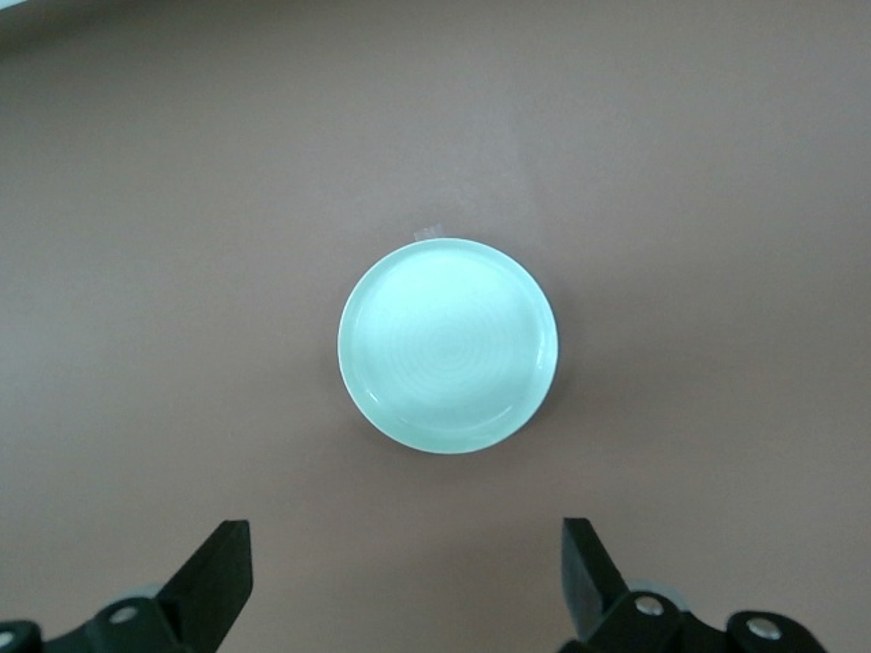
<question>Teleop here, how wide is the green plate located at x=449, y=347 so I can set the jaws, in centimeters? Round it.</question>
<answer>19 cm</answer>
